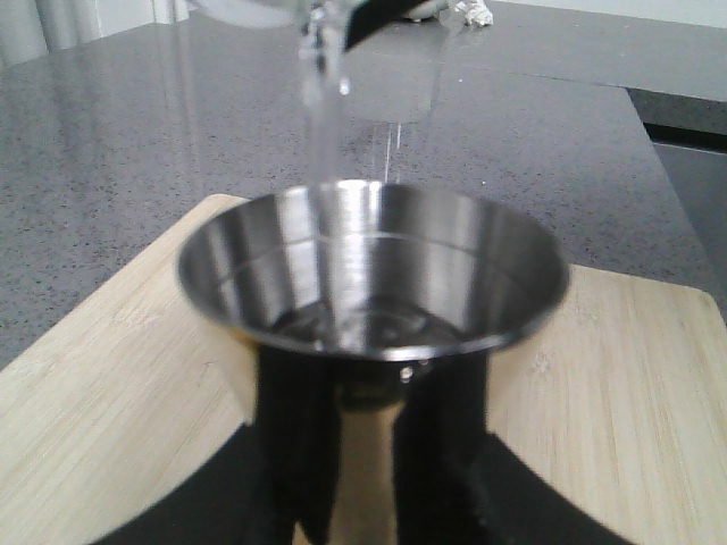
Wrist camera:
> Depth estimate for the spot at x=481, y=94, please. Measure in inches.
24
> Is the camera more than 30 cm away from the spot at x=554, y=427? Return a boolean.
false
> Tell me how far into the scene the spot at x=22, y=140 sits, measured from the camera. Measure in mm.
419
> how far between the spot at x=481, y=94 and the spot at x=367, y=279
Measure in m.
0.50
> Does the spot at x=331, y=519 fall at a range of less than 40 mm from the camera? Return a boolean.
false
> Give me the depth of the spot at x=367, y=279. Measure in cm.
16
